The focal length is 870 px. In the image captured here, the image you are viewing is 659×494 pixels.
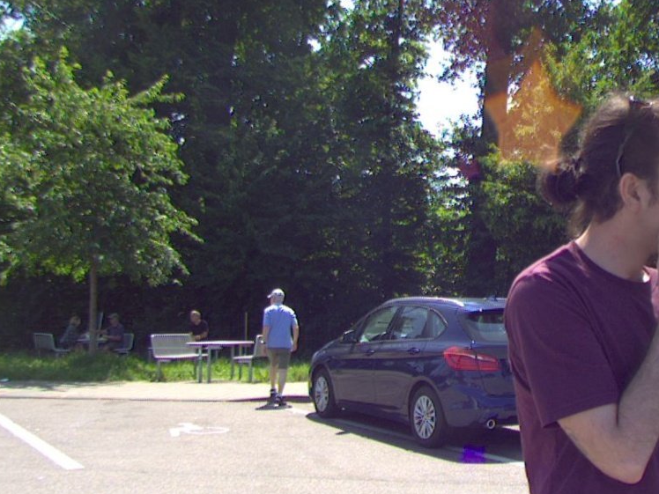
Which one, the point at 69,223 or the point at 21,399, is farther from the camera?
the point at 69,223

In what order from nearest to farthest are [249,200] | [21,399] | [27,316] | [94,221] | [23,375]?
1. [21,399]
2. [23,375]
3. [94,221]
4. [249,200]
5. [27,316]

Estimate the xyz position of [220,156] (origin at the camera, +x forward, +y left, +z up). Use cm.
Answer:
(2821, 323, 267)

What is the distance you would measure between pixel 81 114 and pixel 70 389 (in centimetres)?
660

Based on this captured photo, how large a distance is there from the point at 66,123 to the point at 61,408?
8962 mm

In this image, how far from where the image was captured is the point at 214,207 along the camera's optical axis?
27.3 metres

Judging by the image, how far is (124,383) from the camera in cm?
1633

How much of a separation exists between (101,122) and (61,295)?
47.1ft

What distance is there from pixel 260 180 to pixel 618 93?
1064 inches

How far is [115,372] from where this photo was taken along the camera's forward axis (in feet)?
56.1

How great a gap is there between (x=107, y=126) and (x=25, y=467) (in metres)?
11.8

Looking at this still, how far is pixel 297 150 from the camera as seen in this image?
30565 mm

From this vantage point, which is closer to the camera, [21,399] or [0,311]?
[21,399]

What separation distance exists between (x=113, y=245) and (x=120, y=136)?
221 centimetres

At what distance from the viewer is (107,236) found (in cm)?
1893

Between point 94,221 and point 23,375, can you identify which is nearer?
point 23,375

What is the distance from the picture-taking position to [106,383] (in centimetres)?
1621

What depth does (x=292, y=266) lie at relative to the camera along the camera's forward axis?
91.8 feet

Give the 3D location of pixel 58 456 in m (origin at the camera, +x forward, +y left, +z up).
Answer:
(8.79, 2.54, -1.95)

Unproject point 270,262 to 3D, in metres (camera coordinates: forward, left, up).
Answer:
(27.80, 1.74, -0.51)

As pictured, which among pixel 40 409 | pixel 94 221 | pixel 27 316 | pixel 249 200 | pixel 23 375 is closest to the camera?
pixel 40 409

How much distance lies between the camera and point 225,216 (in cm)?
2770

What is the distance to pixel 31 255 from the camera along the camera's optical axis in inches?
794
